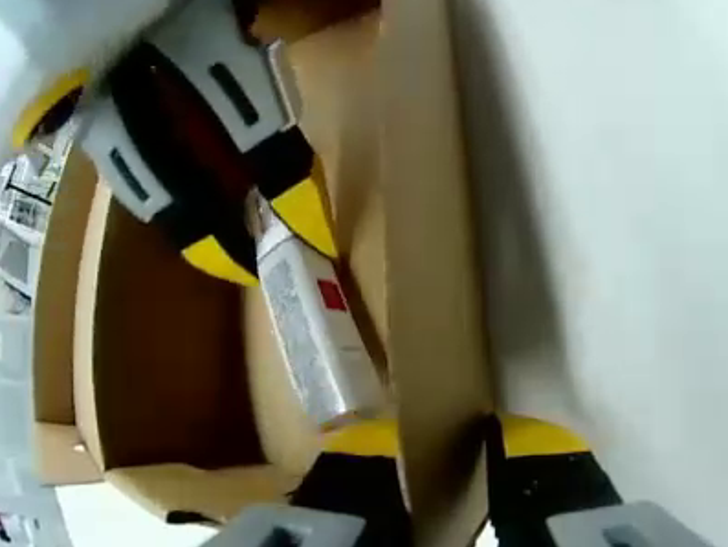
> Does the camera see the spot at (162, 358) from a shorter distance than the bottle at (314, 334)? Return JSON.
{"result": false}
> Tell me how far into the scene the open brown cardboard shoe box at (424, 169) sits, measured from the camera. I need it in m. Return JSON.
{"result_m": 0.108}
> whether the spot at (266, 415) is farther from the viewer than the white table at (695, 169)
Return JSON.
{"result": true}
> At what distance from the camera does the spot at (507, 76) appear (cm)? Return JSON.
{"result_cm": 16.6}
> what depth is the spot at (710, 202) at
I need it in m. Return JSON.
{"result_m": 0.107}
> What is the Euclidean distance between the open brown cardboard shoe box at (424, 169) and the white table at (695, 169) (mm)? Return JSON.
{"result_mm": 118}
